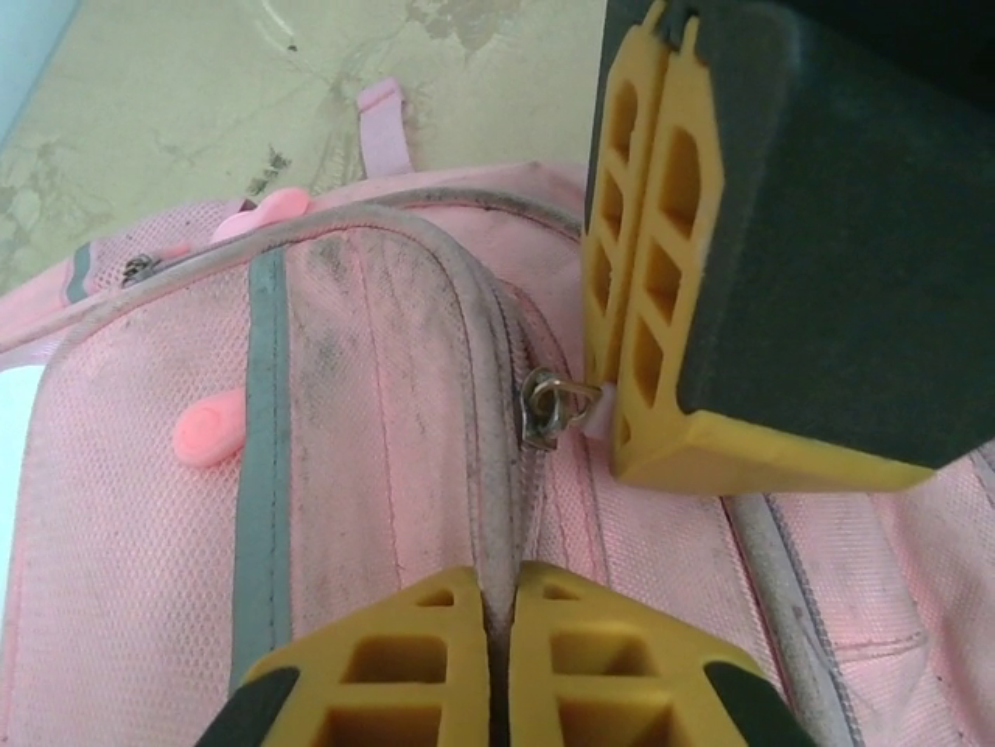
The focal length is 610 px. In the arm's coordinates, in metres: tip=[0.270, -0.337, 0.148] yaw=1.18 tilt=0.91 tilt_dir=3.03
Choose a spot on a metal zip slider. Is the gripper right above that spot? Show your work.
Metal zip slider: pixel (541, 408)
Where the gripper would land: (496, 590)
Gap right in the image ≈ 0.010 m
Gap up in the image ≈ 0.026 m
Image right, in the arm's axes = (cos(yaw), sin(yaw)) = (cos(1.18), sin(1.18)) = (0.381, 0.925)
Image up, in the arm's axes = (-sin(yaw), cos(yaw)) = (-0.925, 0.381)
Move = gap right × image right + gap up × image up = 0.010 × (0.381, 0.925) + 0.026 × (-0.925, 0.381) = (-0.020, 0.019) m
New position = tip + move = (0.270, -0.337) + (-0.020, 0.019) = (0.250, -0.318) m
Length of the move = √((-0.020)² + 0.019²) = 0.028 m
Lined up (within 0.02 m)? 0.028 ≥ 0.02, so no
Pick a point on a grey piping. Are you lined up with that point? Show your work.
Grey piping: pixel (485, 358)
Where the gripper would land: (496, 590)
Gap right in the image ≈ 0.002 m
Gap up in the image ≈ 0.034 m
Image right, in the arm's axes = (cos(yaw), sin(yaw)) = (cos(1.18), sin(1.18)) = (0.381, 0.925)
Image up, in the arm's axes = (-sin(yaw), cos(yaw)) = (-0.925, 0.381)
Move = gap right × image right + gap up × image up = 0.002 × (0.381, 0.925) + 0.034 × (-0.925, 0.381) = (-0.031, 0.015) m
New position = tip + move = (0.270, -0.337) + (-0.031, 0.015) = (0.239, -0.322) m
Length of the move = √((-0.031)² + 0.015²) = 0.034 m
Lined up (within 0.02 m)? 0.034 ≥ 0.02, so no
